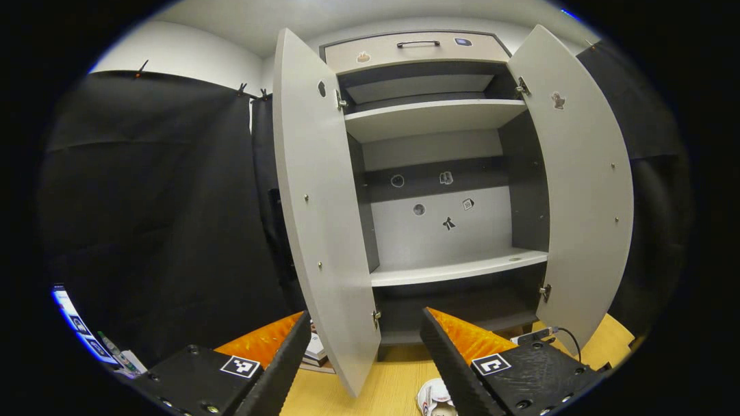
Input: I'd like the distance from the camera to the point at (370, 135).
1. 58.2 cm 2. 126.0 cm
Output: 1. 58.2 cm
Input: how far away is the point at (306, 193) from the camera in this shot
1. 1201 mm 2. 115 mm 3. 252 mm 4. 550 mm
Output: 3. 252 mm
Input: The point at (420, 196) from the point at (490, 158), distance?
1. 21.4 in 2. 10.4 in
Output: 2. 10.4 in
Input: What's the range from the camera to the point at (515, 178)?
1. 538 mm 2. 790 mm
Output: 1. 538 mm
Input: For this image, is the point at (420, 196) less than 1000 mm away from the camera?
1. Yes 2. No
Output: 1. Yes
